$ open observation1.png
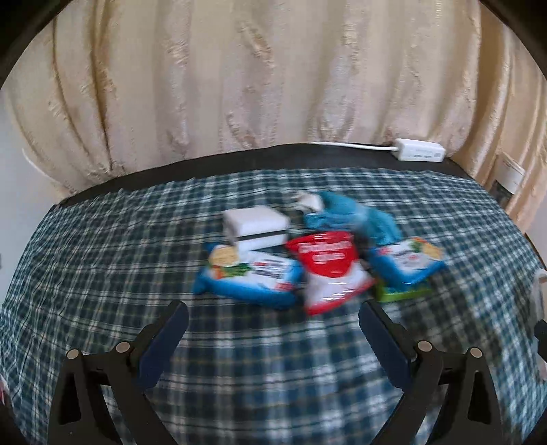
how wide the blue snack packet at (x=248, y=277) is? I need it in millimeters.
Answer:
47 mm
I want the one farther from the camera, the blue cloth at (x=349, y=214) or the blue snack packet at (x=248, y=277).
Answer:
the blue cloth
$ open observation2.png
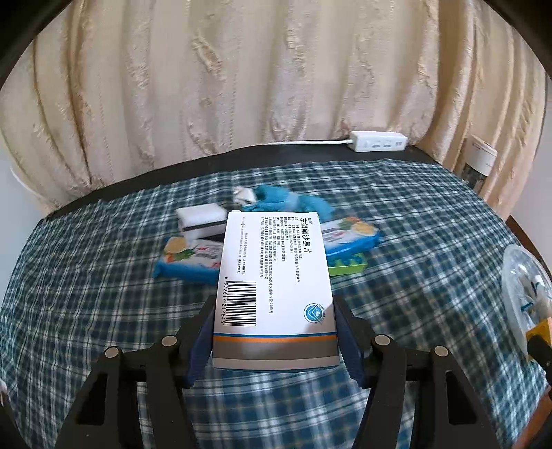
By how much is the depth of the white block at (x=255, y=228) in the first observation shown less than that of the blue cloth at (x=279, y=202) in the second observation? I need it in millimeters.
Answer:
51 mm
